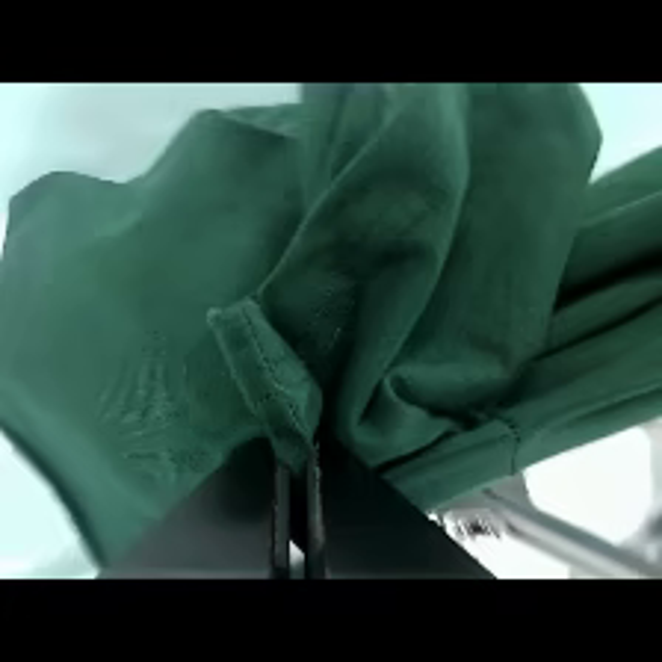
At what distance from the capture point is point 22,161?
31.5 centimetres

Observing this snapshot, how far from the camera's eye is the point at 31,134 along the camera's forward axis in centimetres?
31.6

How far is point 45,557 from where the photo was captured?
1.119ft

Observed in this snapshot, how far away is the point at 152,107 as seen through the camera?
339 mm

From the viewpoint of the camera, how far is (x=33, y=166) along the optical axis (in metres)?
0.32

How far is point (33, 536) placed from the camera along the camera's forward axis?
0.34 m

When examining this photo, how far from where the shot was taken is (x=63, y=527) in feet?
1.13

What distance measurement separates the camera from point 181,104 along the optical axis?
345 mm

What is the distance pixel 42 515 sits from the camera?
1.108 feet

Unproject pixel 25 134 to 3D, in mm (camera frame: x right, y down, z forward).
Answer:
(-126, -92, 315)
